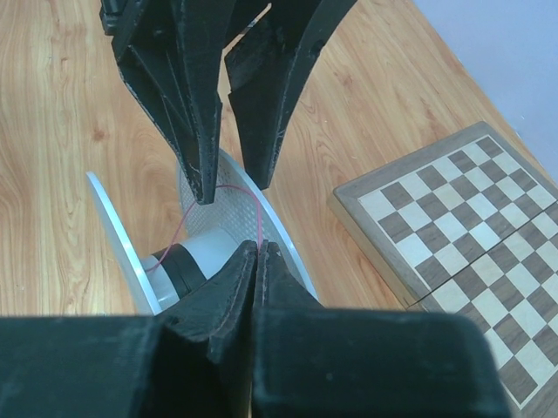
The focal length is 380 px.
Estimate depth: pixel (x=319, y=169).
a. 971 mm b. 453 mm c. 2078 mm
b
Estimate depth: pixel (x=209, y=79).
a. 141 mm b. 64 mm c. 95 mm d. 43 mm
a
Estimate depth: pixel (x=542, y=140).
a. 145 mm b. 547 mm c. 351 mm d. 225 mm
b
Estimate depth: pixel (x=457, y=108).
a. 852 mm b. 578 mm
b
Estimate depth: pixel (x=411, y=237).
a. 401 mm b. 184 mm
a
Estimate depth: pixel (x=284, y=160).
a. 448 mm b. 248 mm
a
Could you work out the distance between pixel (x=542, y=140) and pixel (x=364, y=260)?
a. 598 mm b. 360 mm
b
